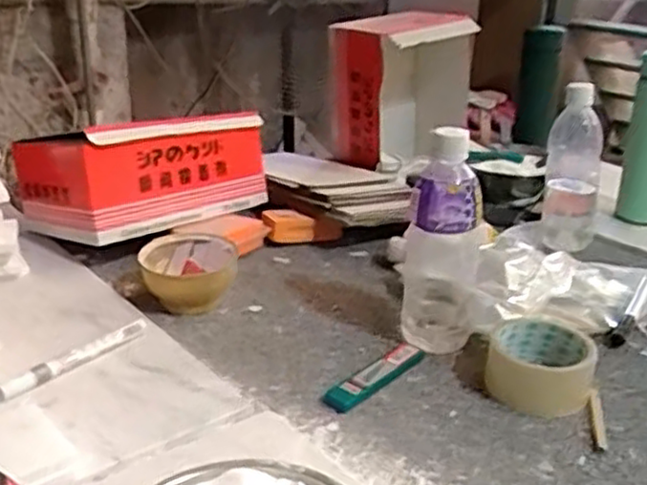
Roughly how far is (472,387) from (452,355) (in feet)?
0.185

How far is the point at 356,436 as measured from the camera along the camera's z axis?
568 millimetres

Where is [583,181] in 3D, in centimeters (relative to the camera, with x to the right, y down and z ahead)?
(33.7, -7.9, 94.5)

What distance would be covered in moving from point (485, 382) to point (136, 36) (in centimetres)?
229.1

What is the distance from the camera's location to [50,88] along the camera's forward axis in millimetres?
2157

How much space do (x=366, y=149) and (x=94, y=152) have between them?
41.3 cm

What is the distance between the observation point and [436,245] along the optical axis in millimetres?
813

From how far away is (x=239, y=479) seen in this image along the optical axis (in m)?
0.438

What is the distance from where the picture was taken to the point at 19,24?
212.5cm

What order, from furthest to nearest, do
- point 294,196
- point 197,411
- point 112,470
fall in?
1. point 294,196
2. point 197,411
3. point 112,470

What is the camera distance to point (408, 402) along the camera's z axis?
2.005 feet

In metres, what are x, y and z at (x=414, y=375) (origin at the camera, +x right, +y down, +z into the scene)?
(0.079, 0.116, 0.641)

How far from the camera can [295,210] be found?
0.939 m

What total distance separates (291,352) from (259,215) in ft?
0.951

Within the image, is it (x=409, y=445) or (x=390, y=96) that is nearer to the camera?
(x=409, y=445)

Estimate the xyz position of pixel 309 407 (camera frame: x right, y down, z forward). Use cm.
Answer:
(-1.2, 13.5, 60.4)

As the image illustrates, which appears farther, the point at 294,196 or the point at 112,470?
the point at 294,196

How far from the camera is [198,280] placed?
2.413 ft

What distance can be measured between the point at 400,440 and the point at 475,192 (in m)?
0.217

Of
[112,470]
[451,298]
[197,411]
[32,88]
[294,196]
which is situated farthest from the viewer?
[32,88]

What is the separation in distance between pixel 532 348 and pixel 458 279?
0.331 feet

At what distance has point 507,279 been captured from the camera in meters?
0.730

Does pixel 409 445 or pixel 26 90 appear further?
pixel 26 90
